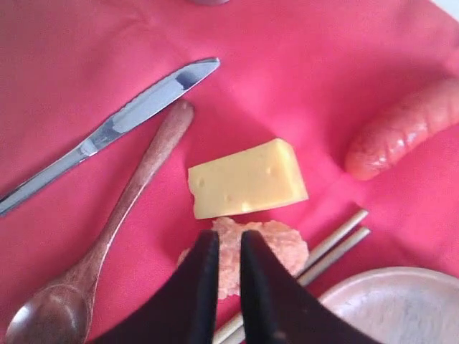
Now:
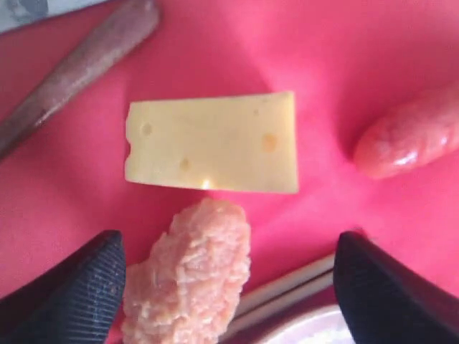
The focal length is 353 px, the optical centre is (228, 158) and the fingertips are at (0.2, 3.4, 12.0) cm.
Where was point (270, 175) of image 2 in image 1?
[280, 193]
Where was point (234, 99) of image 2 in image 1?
[247, 151]
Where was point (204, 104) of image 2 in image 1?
[230, 158]
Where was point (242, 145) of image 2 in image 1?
[259, 178]
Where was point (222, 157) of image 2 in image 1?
[250, 188]
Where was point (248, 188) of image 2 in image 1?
[270, 203]
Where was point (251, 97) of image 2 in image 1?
[257, 147]
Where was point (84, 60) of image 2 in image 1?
[156, 150]
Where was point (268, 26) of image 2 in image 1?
[263, 95]
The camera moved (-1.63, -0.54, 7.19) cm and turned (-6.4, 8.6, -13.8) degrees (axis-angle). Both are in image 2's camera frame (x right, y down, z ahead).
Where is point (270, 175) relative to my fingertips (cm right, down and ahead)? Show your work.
In image 1: (280, 193)
Lens distortion: small
Without the rotation = (280, 193) rotated by (6.4, -8.6, 13.8) degrees = (222, 159)
Disparity in x = 222 - 270 = -48 px
Pixels from centre = 222 - 228 = -6 px
Depth = (focal length * move right - pixels from centre * move ahead) / disparity = (353 * (-1.63) - (-6) * 7.19) / (-48) = (-575.39 - (-43.14)) / (-48) = -532.25 / (-48) = 11.1 cm
Right of the camera = (x - centre x) * depth / focal length = (270 - 228) * 11.1 / 353 = 1.3 cm
Down from the camera = (y - centre y) * depth / focal length = (175 - 158) * 11.1 / 353 = 0.5 cm
From the fingertips = (right, down, depth) - fingertips = (1.3, 0.5, 11.1) - (0.2, 3.4, 12.0) = (1.1, -2.9, -0.9) cm
Between the fingers? no
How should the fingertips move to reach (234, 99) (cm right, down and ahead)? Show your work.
In image 1: (247, 151)
Lens distortion: small
Without the rotation = (247, 151) rotated by (6.4, -8.6, 13.8) degrees = (200, 110)
Disparity in x = 200 - 234 = -34 px
Pixels from centre = 200 - 228 = -28 px
Depth = (focal length * move right - pixels from centre * move ahead) / disparity = (353 * (-1.63) - (-28) * 7.19) / (-34) = (-575.39 - (-201.32)) / (-34) = -374.07 / (-34) = 11.0 cm
Right of the camera = (x - centre x) * depth / focal length = (234 - 228) * 11.0 / 353 = 0.2 cm
Down from the camera = (y - centre y) * depth / focal length = (99 - 158) * 11.0 / 353 = -1.8 cm
From the fingertips = (right, down, depth) - fingertips = (0.2, -1.8, 11.0) - (0.2, 3.4, 12.0) = (0.0, -5.2, -1.0) cm
Between the fingers? no
